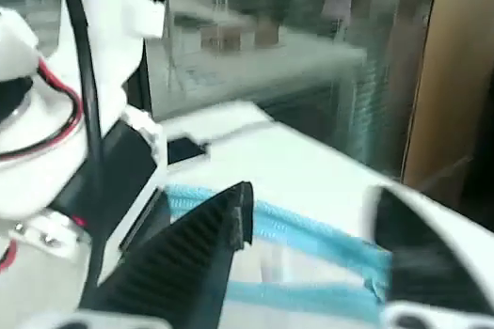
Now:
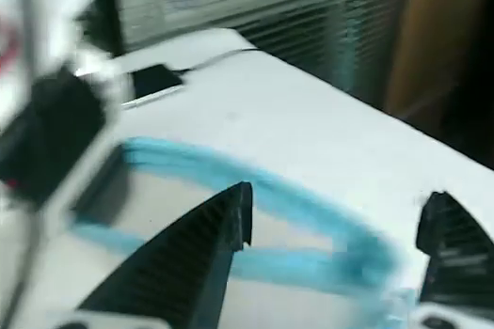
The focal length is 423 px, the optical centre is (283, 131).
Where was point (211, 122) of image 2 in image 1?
hidden
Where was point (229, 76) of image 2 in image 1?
[249, 146]
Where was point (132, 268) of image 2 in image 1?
on the gripper
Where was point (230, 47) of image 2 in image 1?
[249, 119]
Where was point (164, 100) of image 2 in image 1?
[187, 169]
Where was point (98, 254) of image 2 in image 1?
hidden
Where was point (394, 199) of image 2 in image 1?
hidden
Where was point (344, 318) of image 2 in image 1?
out of view
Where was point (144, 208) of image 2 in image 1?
hidden
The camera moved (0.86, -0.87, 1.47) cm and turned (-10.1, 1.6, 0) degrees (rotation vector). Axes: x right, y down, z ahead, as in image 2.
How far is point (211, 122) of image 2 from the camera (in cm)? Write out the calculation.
In image 1: hidden, so can't triangulate
Depth ≈ 47.1 cm
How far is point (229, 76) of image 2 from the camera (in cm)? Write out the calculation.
In image 1: (249, 146)
Lens distortion: small
With the camera's turn undone = (249, 146) rotated by (10.1, -1.6, 0) degrees = (237, 71)
Shift in x = 237 − 229 = 8 px, too small to triangulate
Depth ≈ 54.9 cm
